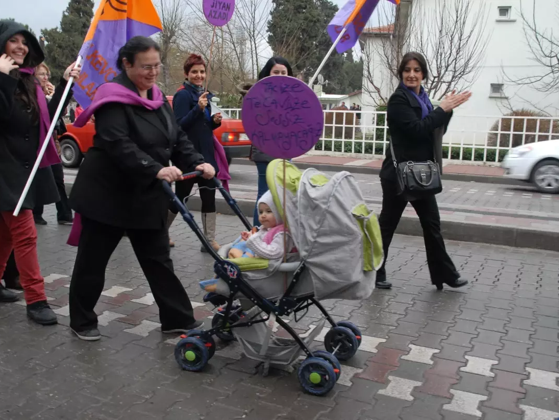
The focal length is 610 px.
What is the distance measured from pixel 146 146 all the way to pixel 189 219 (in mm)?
570

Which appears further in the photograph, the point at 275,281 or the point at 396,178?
the point at 396,178

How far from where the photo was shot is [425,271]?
5.88 metres

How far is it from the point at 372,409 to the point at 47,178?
2947mm

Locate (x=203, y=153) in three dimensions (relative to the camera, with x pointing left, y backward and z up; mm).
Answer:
(750, -5971, 554)

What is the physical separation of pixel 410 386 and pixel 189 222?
5.14 feet

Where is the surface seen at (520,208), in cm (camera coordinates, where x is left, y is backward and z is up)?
(-387, -980, 2)

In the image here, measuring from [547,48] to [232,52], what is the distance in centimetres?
1314

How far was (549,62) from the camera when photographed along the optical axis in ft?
79.3

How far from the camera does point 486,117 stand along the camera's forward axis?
15.6 m

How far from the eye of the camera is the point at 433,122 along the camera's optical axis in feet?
15.6

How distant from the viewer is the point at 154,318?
4.48m

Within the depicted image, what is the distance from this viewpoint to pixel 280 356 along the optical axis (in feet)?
11.6

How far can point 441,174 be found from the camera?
516 centimetres

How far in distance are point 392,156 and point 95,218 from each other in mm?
2560

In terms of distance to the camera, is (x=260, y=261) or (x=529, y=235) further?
(x=529, y=235)

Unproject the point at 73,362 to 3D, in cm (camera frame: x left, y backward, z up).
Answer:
(126, -369, -93)

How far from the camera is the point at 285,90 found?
3348 millimetres

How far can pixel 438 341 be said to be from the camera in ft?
13.5

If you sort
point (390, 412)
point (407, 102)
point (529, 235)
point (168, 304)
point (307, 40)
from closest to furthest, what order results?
point (390, 412)
point (168, 304)
point (407, 102)
point (529, 235)
point (307, 40)

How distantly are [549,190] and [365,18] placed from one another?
23.5 feet

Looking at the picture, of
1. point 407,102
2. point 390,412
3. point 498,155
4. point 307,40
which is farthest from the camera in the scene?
point 307,40

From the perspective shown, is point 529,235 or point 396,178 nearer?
point 396,178
